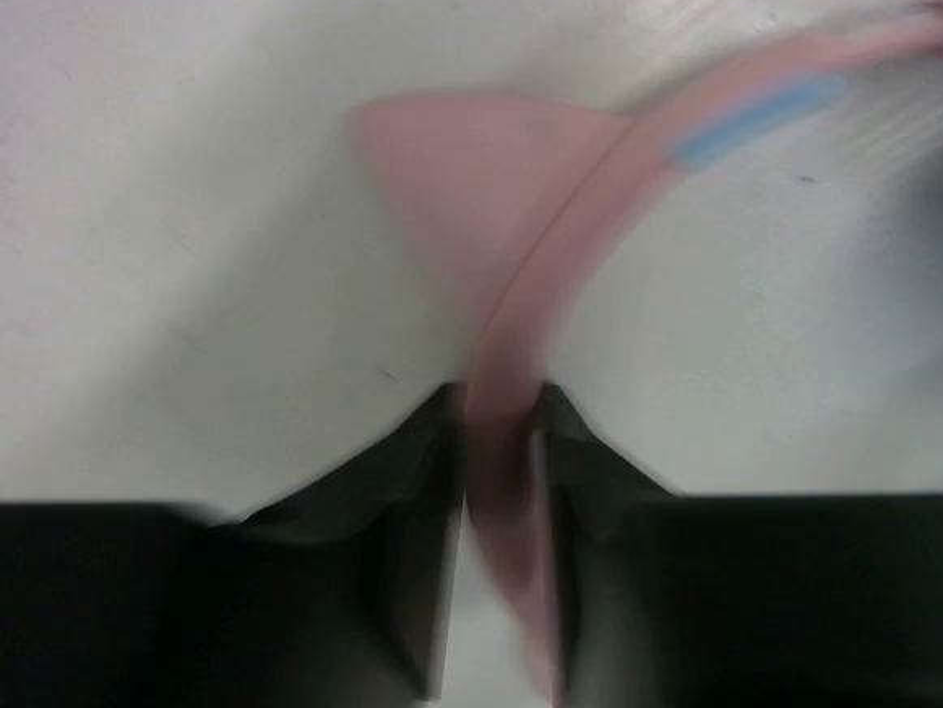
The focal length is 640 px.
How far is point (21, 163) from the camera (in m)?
0.131
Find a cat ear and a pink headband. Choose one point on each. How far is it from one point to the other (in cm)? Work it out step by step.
Cat ear: pixel (477, 172), depth ≈ 12.6 cm
Pink headband: pixel (516, 192), depth ≈ 12.8 cm
Difference in the image plane ≈ 0.9 cm
Depth difference = 12.8 − 12.6 = 0.2 cm
Distance = √(difference in the image plane² + depth difference²) = √(0.9² + 0.2²) = 0.9 cm
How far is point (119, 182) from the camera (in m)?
0.132
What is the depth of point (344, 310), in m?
0.144
